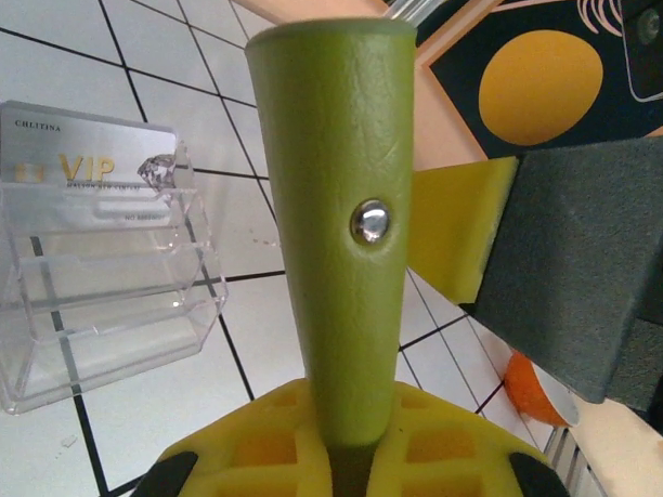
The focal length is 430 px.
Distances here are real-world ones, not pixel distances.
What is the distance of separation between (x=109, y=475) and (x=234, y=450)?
0.566 feet

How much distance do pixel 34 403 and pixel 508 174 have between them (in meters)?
0.218

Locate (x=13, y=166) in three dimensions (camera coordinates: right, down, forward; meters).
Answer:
(-0.140, -0.036, 0.186)

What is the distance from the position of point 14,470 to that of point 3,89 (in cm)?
22.2

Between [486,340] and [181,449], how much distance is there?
0.603 metres

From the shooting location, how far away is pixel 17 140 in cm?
18.5

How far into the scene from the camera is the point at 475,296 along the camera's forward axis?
0.305ft

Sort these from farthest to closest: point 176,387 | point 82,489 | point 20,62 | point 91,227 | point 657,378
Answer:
point 20,62 → point 176,387 → point 91,227 → point 82,489 → point 657,378

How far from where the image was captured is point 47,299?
21.8cm

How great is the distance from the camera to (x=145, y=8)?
1.368 ft

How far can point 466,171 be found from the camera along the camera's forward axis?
9.4 centimetres

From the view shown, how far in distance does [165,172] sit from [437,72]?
0.659 m

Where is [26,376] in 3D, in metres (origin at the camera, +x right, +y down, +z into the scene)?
(-0.140, 0.059, 0.194)

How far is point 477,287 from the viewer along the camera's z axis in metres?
0.093

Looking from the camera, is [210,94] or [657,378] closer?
[657,378]

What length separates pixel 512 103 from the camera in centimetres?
70.3

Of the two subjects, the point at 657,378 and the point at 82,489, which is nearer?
the point at 657,378

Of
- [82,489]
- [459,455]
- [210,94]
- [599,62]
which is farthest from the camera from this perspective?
[599,62]

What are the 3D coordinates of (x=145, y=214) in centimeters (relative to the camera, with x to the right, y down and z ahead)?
(-10.6, -1.9, 24.4)

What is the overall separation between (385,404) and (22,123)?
0.665 feet

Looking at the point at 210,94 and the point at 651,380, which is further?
the point at 210,94

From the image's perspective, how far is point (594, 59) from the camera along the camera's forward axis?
63.8cm

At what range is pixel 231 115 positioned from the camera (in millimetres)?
429
